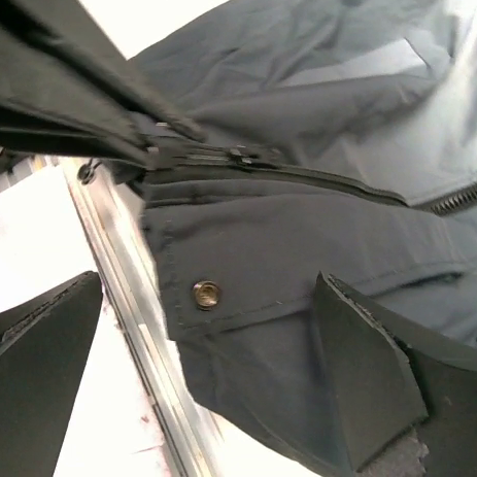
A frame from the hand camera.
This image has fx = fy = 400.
**Question:** distance camera the metal snap at pixel (205, 291)
A rough figure will do. Tell me briefly.
**Answer:** Estimated at 15 centimeters.

